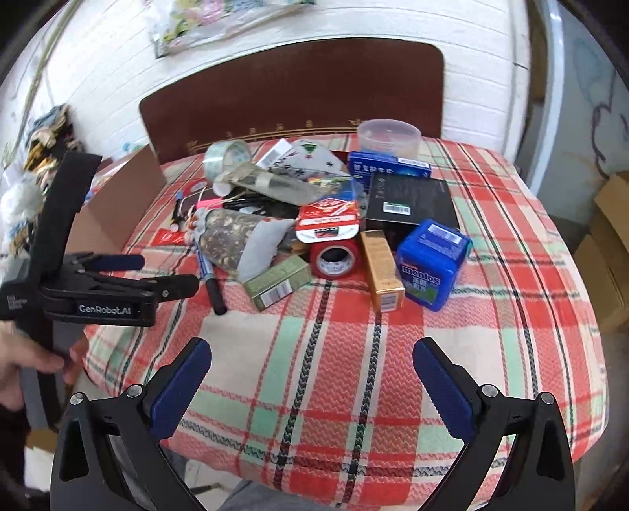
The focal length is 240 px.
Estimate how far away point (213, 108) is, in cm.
49.8
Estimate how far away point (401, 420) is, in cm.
13.7
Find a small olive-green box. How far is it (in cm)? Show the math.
Location: (291, 274)
Endpoints: (251, 298), (308, 263)
Span in the image = √((308 − 251)² + (298 − 263)²) = 67 px
Physical span ≈ 6.1 cm
Distance = focal length × physical span ÷ span in the image = 240 × 6.1 ÷ 67 = 21.9 cm
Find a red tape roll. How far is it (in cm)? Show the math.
Location: (333, 260)
Endpoints: (310, 262), (359, 257)
Span in the image = √((359 − 310)² + (262 − 257)²) = 49 px
Physical span ≈ 4.7 cm
Distance = focal length × physical span ÷ span in the image = 240 × 4.7 ÷ 49 = 23.0 cm
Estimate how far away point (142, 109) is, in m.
0.495
